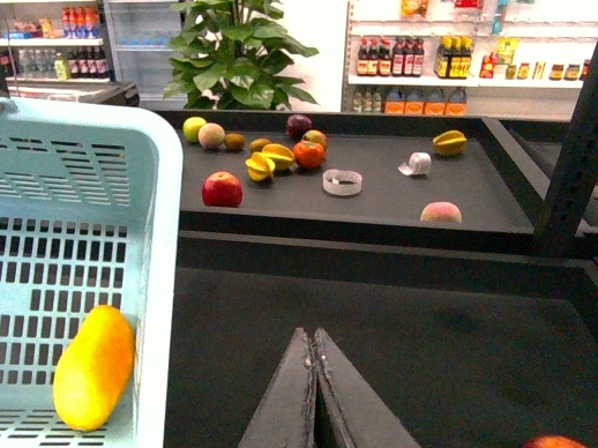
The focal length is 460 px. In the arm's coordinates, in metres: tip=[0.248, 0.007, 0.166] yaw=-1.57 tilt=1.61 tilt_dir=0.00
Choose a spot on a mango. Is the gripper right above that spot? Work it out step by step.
Mango: at (95, 367)
Going straight down, the gripper lands: below the image
Error right in the image ≈ -0.158 m
Error up in the image ≈ 0.219 m
Image right, in the arm's axes = (cos(yaw), sin(yaw)) = (cos(-1.57), sin(-1.57)) = (0.001, -1.000)
Image up, in the arm's axes = (-sin(yaw), cos(yaw)) = (1.000, 0.001)
Move = error right × image right + error up × image up = -0.158 × (0.001, -1.000) + 0.219 × (1.000, 0.001) = (0.219, 0.158) m
New position = tip + move = (0.248, 0.007) + (0.219, 0.158) = (0.467, 0.165) m
Length of the move = √(0.219² + 0.158²) = 0.270 m
Lined up (within 0.02 m)? 0.270 ≥ 0.02, so no
